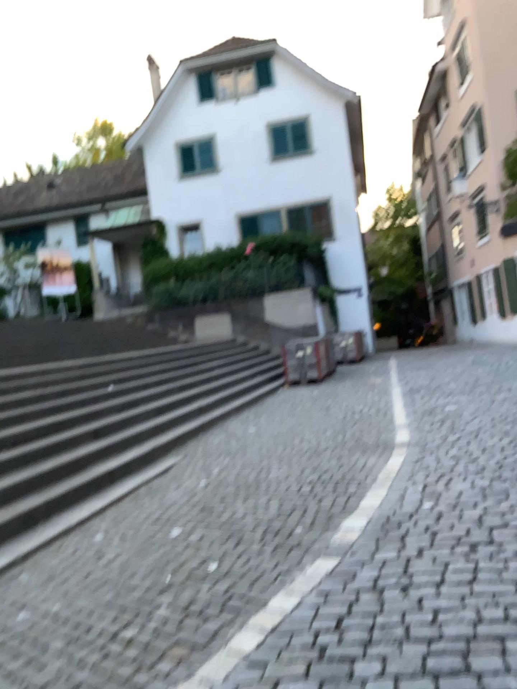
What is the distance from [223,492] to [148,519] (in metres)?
0.76

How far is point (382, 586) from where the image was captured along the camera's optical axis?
114 inches

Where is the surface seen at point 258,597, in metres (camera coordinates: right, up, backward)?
(0.01, -1.35, -3.00)

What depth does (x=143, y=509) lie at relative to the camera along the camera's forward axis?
468 cm

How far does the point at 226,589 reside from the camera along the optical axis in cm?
315

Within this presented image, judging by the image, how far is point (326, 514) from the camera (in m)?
4.14

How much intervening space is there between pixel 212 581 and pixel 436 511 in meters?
1.53

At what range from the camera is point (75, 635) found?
2.82 m

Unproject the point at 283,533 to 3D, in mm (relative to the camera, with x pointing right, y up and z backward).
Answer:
(172, -1319, -3900)

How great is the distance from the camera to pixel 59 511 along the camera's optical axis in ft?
14.9

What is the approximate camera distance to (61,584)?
3428 mm

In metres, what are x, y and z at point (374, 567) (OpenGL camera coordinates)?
(0.64, -1.25, -3.15)

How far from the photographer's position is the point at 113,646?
2689mm

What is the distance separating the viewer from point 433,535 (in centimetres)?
346
